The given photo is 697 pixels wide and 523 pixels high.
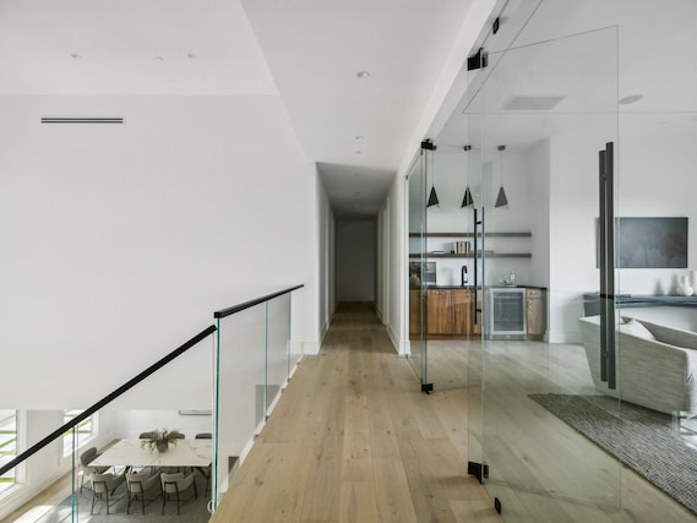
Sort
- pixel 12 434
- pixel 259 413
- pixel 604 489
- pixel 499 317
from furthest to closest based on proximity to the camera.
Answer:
pixel 12 434 → pixel 259 413 → pixel 499 317 → pixel 604 489

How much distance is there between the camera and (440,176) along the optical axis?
4104 mm

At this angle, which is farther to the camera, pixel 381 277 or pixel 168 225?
pixel 381 277

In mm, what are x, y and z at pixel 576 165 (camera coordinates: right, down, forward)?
(916, -383, 1562)

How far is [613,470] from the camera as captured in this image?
4.87 ft

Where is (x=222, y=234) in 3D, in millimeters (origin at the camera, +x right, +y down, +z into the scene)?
(-1716, -367, 5496)

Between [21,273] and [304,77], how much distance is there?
4.95 metres

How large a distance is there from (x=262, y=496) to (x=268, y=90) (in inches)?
192

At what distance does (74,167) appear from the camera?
18.2 feet

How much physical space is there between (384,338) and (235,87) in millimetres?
4261

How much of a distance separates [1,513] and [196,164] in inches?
276

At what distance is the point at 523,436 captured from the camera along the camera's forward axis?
6.04ft

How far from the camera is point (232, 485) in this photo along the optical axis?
7.10 feet

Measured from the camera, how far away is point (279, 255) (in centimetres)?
549

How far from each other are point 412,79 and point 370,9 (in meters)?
0.94

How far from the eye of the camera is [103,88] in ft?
17.7

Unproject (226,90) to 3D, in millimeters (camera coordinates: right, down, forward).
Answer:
(-1627, -2287, 5364)

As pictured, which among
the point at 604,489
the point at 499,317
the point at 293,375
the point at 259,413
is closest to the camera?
the point at 604,489

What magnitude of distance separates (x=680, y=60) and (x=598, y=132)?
36 centimetres

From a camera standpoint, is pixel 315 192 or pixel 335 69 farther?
pixel 315 192

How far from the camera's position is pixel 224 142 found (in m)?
5.52

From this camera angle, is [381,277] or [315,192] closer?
[315,192]

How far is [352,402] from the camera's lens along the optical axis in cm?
345
